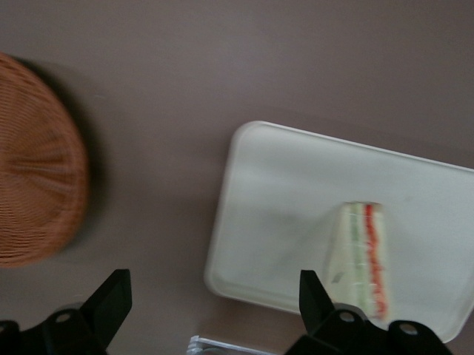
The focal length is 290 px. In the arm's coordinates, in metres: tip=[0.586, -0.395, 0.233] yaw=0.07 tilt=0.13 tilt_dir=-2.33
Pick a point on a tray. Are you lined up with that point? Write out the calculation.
Tray: at (281, 200)
Spot straight below the gripper: (245, 177)
Offset right in the picture ≈ 0.050 m
Offset up in the picture ≈ -0.034 m
Picture right, in the arm's axes = (cos(yaw), sin(yaw)) = (cos(0.07), sin(0.07)) = (0.998, 0.070)
Picture up, in the arm's axes = (-sin(yaw), cos(yaw)) = (-0.070, 0.998)
Move = offset right * picture right + offset up * picture up = 0.050 * (0.998, 0.070) + (-0.034) * (-0.070, 0.998) = (0.052, -0.030) m
Target = tip + move = (0.586, -0.395) + (0.052, -0.030) = (0.638, -0.425) m
Distance to move = sqrt(0.052^2 + (-0.030)^2) = 0.060 m
Lined up (within 0.02 m)? 0.060 >= 0.02, so no
